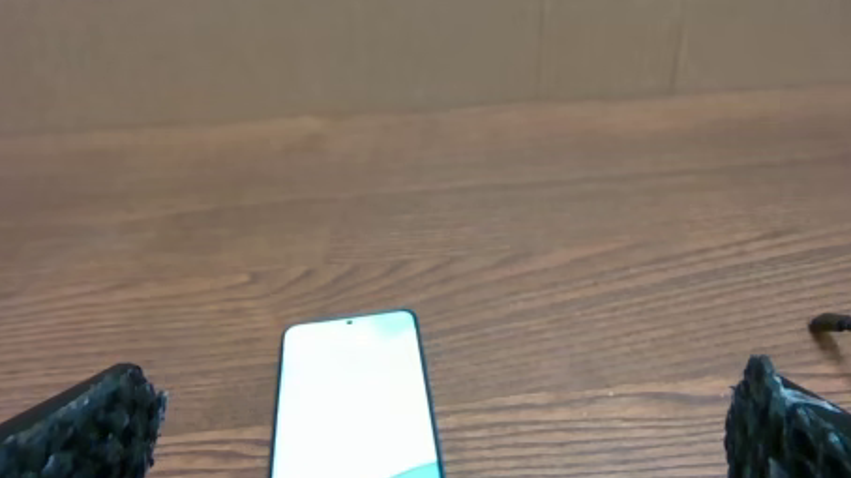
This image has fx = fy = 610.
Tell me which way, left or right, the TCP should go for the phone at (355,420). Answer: left
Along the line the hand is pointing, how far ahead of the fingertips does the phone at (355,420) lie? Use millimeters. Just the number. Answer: 139
